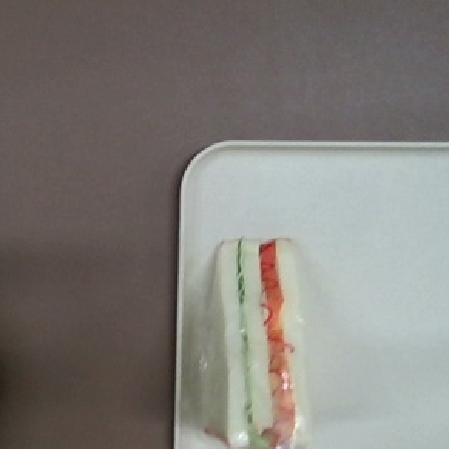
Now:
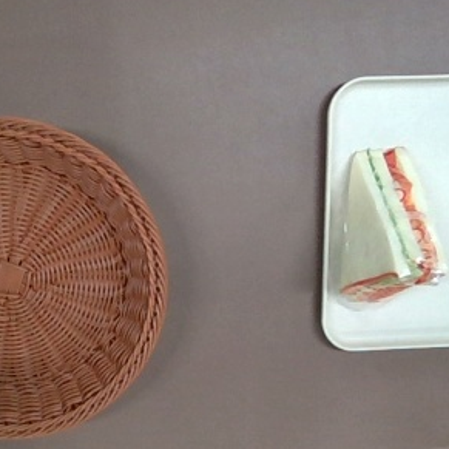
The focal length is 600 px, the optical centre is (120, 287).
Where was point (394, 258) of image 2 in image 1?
[230, 417]
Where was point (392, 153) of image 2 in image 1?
[272, 247]
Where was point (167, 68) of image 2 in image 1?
out of view
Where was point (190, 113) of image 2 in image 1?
out of view
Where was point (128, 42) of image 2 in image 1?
out of view
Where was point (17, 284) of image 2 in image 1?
out of view
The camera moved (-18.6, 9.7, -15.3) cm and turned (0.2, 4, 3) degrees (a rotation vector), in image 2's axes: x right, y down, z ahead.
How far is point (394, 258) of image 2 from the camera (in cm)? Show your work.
Match in image 1: (230, 417)
Lens distortion: small
Without the rotation = (230, 417) rotated by (-0.2, -4, -3) degrees = (194, 413)
Disparity in x = 194 − 394 = -200 px
Pixels from centre = 194 − 120 = 74 px
Depth = (focal length × move right − pixels from centre × move ahead) ÷ disparity = (600 × (-18.6) − 74 × (-15.3)) ÷ (-200) = (-11160 − (-1132.2)) ÷ (-200) = -10027.8 ÷ (-200) = 50.1 cm
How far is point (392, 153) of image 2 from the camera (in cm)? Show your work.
Match in image 1: (272, 247)
Lens distortion: small
Without the rotation = (272, 247) rotated by (-0.2, -4, -3) degrees = (226, 243)
Disparity in x = 226 − 392 = -166 px
Pixels from centre = 226 − 120 = 106 px
Depth = (focal length × move right − pixels from centre × move ahead) ÷ disparity = (600 × (-18.6) − 106 × (-15.3)) ÷ (-166) = (-11160 − (-1621.8)) ÷ (-166) = -9538.2 ÷ (-166) = 57.5 cm
